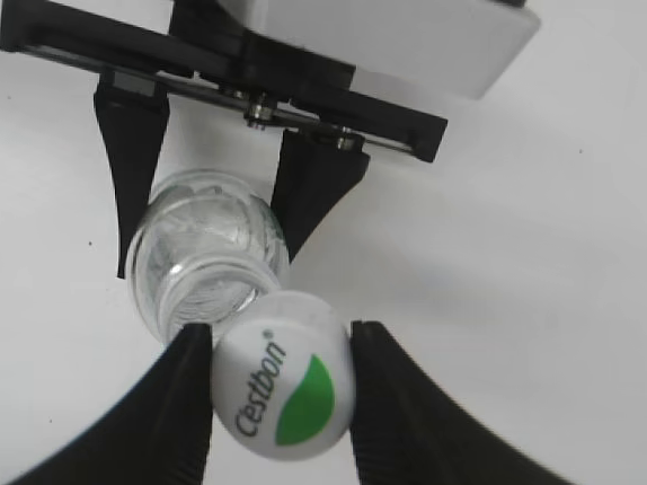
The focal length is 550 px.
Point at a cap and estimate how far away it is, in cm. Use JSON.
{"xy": [281, 375], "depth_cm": 11.0}
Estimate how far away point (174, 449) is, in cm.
8.3
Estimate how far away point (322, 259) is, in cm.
31.9
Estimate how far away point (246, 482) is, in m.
0.33
